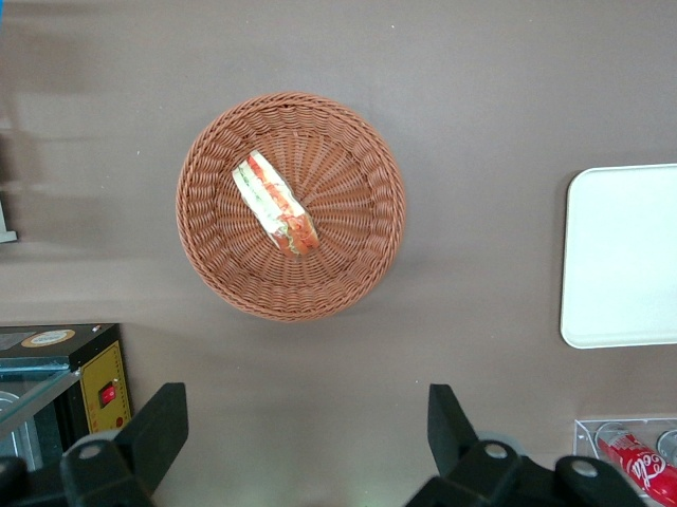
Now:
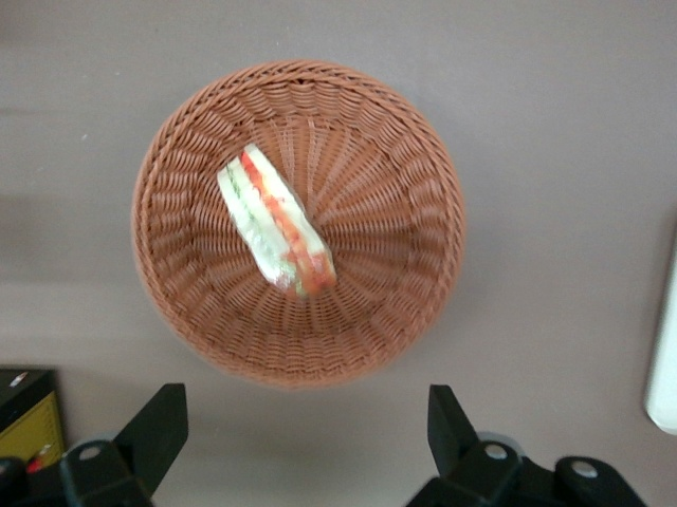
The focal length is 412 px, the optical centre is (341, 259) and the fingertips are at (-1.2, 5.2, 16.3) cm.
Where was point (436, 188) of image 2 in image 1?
[383, 173]
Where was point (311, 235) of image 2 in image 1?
[297, 206]
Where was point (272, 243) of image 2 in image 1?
[271, 210]
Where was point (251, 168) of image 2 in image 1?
[255, 166]
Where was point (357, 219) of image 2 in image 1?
[331, 199]
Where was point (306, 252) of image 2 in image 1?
[293, 214]
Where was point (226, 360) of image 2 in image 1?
[244, 304]
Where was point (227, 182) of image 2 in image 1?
[240, 176]
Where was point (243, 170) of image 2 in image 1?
[250, 168]
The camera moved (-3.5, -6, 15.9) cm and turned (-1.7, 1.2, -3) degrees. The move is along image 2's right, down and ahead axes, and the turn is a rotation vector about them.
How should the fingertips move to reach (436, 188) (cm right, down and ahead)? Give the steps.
Same point in image 1: (383, 173)
Lens distortion: small
Corrected for the turn = (383, 173) rotated by (1.7, -1.2, 3) degrees = (379, 162)
Disparity in x = 379 − 436 = -57 px
Pixels from centre = 379 − 341 = 38 px
Depth = (focal length × move right − pixels from centre × move ahead) / disparity = (412 × (-3.5) − 38 × 15.9) / (-57) = (-1442 − 604.2) / (-57) = -2046.2 / (-57) = 35.9 cm
Right of the camera = (x − centre x) × depth / focal length = (436 − 341) × 35.9 / 412 = 8.3 cm
Down from the camera = (y − centre y) × depth / focal length = (188 − 259) × 35.9 / 412 = -6.2 cm
From the fingertips = (right, down, depth) − fingertips = (8.3, -6.2, 35.9) − (-1.2, 5.2, 16.3) = (9.5, -11.4, 19.6) cm
Is that point where the fingertips would close? no
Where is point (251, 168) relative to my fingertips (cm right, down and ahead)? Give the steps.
Same point in image 1: (255, 166)
Lens distortion: small
Corrected for the turn = (255, 166) rotated by (1.7, -1.2, 3) degrees = (251, 148)
Disparity in y = 148 − 168 = -20 px
Pixels from centre = 148 − 259 = -111 px
Depth = (focal length × move down − pixels from centre × move ahead) / disparity = (412 × (-6) − (-111) × 15.9) / (-20) = (-2472 − (-1764.9)) / (-20) = -707.1 / (-20) = 35.4 cm
Right of the camera = (x − centre x) × depth / focal length = (251 − 341) × 35.4 / 412 = -7.7 cm
Down from the camera = (y − centre y) × depth / focal length = (168 − 259) × 35.4 / 412 = -7.8 cm
From the fingertips = (right, down, depth) − fingertips = (-7.7, -7.8, 35.4) − (-1.2, 5.2, 16.3) = (-6.5, -13.0, 19.1) cm
Is that point where the fingertips would close? no
